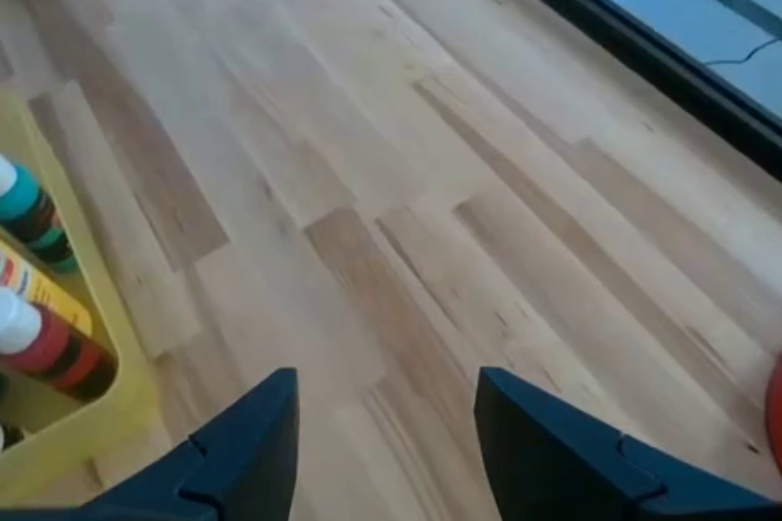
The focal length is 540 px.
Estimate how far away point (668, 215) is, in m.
0.34
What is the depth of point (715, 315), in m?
0.31
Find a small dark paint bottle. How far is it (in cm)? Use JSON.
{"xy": [25, 334], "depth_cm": 25.3}
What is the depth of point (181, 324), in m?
0.34
